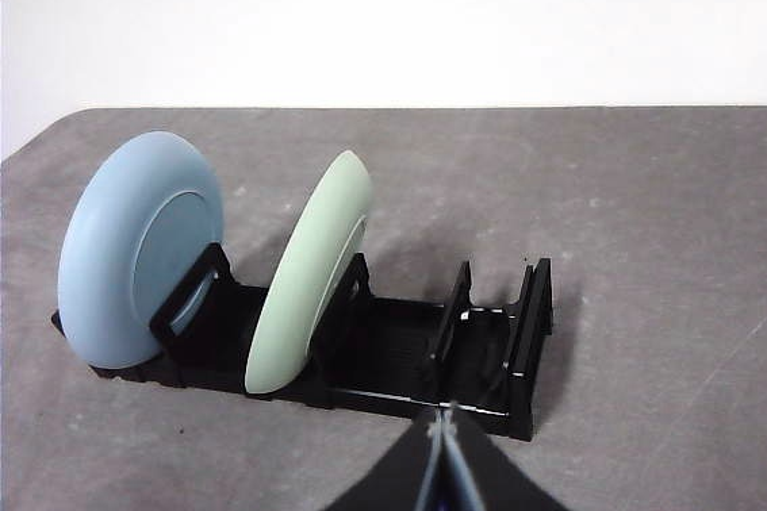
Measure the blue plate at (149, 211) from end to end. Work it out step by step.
Real size ≈ 18.1 cm
Endpoints: (75, 352), (191, 146)
Apparent size = sqrt((191 - 75)^2 + (352 - 146)^2) = 236 px
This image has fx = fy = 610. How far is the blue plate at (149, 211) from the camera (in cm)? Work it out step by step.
Distance = focal length * real size / apparent size = 610 * 18.1 / 236 = 46.8 cm
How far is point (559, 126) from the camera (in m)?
0.75
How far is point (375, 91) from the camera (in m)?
0.84
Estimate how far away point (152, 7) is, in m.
0.83
